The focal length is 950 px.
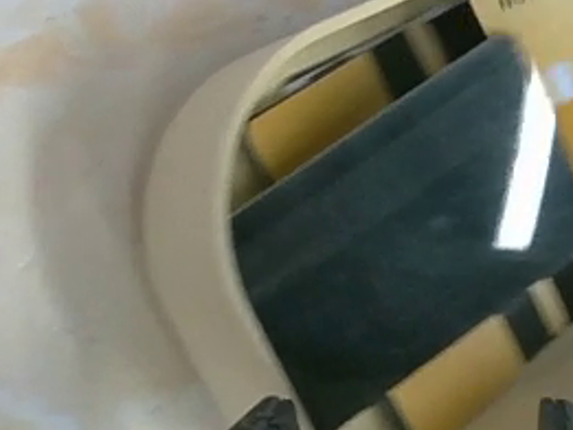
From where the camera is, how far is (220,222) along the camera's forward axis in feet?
0.541

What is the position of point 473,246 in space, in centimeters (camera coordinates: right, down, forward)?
(4.3, 0.7, 21.3)

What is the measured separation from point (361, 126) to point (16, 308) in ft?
0.257

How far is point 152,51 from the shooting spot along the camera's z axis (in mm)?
200

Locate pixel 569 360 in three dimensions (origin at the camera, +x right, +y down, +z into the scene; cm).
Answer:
(6.8, 3.5, 21.8)

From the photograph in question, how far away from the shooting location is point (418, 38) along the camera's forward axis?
0.717 ft

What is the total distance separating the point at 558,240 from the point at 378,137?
0.053 meters

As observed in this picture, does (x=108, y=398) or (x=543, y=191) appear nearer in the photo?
(x=108, y=398)

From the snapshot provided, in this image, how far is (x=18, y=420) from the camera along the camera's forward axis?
0.183 m

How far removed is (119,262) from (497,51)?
9.1cm

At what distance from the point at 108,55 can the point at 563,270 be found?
120 millimetres

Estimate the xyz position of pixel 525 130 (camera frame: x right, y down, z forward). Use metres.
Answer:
(0.056, -0.019, 0.216)

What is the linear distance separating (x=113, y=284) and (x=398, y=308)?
0.200 feet

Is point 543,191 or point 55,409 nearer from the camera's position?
point 55,409

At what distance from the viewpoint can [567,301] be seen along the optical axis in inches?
9.27

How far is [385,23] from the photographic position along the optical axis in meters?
0.207

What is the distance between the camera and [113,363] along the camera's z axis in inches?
7.55

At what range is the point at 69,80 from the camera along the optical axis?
0.629ft

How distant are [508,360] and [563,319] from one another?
0.017m

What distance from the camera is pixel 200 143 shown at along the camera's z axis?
6.89 inches

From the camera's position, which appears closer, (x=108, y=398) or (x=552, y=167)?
(x=108, y=398)
